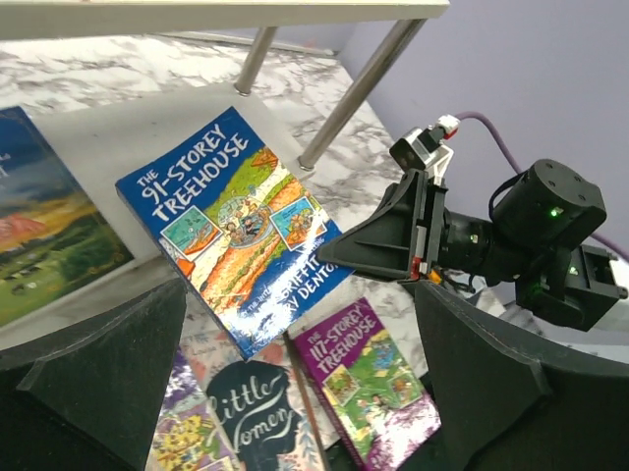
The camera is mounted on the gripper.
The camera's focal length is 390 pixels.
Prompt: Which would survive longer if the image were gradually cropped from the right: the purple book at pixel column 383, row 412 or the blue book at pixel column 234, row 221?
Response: the blue book

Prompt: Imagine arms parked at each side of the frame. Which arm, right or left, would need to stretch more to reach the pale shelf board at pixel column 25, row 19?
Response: right

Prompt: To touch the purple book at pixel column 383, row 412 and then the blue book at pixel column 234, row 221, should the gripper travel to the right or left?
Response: left

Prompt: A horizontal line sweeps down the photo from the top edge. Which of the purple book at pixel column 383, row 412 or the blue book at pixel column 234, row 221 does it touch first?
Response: the blue book

